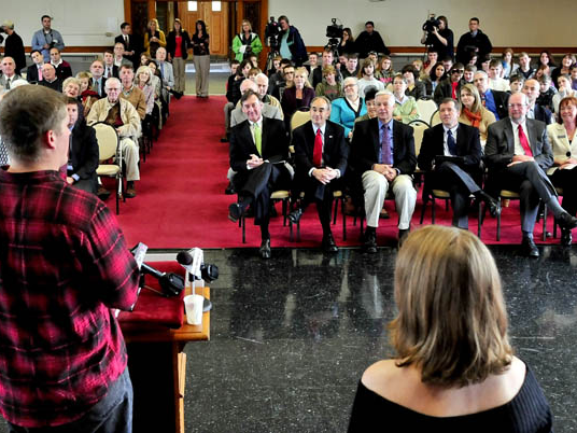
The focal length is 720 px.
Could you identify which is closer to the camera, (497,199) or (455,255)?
(455,255)

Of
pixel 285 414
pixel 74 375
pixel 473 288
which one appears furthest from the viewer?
pixel 285 414

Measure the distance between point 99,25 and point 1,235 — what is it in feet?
49.3

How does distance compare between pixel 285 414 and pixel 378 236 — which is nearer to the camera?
pixel 285 414

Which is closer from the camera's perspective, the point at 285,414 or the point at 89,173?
the point at 285,414

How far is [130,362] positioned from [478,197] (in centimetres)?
396

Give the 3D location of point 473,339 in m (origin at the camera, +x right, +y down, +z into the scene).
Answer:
(0.33, 0.22, 1.28)

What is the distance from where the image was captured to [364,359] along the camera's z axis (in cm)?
377

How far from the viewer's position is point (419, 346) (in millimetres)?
1308

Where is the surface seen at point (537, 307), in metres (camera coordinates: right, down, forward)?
(1.54, 0.56, 4.53)

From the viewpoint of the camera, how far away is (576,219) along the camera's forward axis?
5.66 metres

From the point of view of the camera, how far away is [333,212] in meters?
6.80

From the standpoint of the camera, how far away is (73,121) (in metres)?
5.90

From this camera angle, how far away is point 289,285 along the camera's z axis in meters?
4.85

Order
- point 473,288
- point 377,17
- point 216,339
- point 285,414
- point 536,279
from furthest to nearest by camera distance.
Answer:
point 377,17 > point 536,279 > point 216,339 > point 285,414 > point 473,288

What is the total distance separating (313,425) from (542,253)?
3.15 m

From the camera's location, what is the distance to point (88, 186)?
19.9ft

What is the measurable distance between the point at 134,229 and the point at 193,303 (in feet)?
12.6

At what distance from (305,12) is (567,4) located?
5.87m

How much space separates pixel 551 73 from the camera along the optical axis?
12345 mm

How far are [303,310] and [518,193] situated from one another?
242cm

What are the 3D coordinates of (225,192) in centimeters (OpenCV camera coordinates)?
(-64, -24, 724)

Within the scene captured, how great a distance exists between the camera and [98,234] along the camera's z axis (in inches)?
63.8
